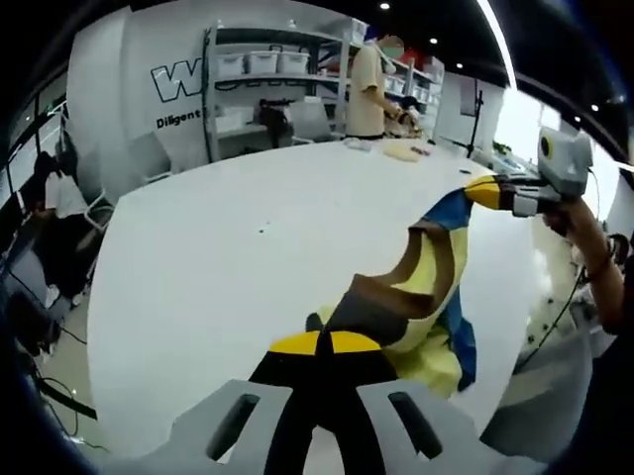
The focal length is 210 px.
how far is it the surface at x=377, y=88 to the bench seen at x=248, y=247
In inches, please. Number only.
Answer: 51.7
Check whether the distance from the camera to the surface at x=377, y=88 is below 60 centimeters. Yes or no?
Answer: no
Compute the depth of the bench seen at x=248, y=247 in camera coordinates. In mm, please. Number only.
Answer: 416
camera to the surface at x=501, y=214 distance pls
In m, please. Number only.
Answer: 0.662
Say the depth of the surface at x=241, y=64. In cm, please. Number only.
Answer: 132.5
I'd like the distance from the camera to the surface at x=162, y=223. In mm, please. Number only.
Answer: 460
